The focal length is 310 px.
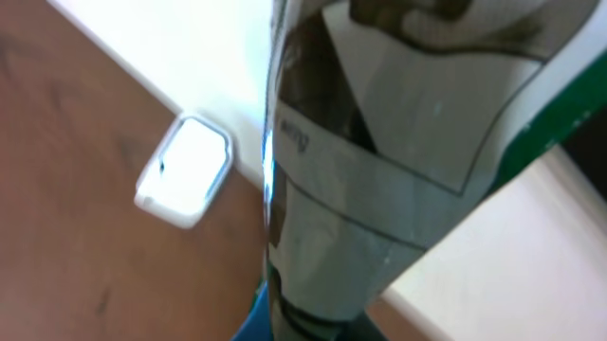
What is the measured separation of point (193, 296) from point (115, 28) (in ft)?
1.312

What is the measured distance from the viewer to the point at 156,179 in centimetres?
39.5

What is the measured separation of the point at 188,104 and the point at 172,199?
163 millimetres

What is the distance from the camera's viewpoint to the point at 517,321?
49.7 centimetres

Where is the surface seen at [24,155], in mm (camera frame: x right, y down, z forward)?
(-346, -17, 382)

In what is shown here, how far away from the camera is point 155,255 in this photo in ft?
1.390

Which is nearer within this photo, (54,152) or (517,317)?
(54,152)

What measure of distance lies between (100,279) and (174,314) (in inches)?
4.09

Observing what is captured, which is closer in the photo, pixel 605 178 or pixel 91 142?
pixel 605 178

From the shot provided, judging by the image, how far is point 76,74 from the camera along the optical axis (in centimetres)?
44.9

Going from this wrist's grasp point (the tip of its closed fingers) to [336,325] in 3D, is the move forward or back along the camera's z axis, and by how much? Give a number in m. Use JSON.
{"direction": "back", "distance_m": 0.037}

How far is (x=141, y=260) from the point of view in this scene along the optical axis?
0.412 m

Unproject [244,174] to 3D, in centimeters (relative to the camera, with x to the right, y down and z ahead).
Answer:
(-10.0, 1.0, 54.6)

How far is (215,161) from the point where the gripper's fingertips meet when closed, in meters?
0.360

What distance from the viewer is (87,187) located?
1.336ft

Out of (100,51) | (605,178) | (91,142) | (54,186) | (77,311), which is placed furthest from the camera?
(100,51)

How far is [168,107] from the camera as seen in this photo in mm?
509

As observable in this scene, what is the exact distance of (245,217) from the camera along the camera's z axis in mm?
520

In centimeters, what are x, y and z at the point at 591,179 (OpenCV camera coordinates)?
(29.0, 1.0, 30.4)

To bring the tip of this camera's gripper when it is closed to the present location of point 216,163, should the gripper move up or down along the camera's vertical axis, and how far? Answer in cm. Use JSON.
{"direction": "up", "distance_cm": 4.3}

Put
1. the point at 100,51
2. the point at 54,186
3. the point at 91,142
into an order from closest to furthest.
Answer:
the point at 54,186, the point at 91,142, the point at 100,51

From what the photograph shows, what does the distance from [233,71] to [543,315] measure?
1.871 ft

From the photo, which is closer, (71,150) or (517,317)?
(71,150)

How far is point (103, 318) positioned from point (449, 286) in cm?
50.8

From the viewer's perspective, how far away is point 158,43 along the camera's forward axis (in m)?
0.414

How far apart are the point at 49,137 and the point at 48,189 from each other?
72 millimetres

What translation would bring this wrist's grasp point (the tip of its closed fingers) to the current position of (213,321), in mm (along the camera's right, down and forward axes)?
(-123, 182, 341)
